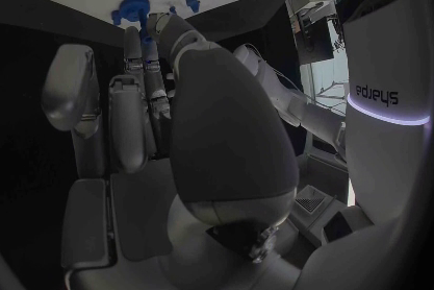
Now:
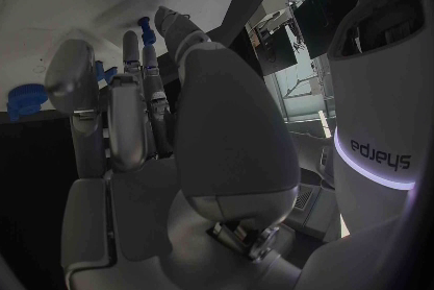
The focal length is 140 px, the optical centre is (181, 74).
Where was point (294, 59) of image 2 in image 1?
[331, 56]
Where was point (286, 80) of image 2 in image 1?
[321, 77]
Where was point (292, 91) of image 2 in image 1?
[326, 91]
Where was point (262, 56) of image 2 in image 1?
[301, 44]
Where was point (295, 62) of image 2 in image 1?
[332, 57]
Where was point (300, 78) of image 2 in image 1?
[335, 81]
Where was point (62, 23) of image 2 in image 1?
out of view
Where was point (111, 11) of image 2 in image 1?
out of view
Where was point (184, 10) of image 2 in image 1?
out of view
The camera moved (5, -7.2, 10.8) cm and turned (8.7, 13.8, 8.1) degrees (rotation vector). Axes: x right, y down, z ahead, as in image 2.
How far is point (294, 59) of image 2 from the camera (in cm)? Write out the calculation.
Match in image 1: (331, 56)
Lens distortion: too large to triangulate
Estimated depth ≈ 121.9 cm
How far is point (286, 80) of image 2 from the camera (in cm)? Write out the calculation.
Match in image 1: (321, 77)
Lens distortion: too large to triangulate
Estimated depth ≈ 323.1 cm
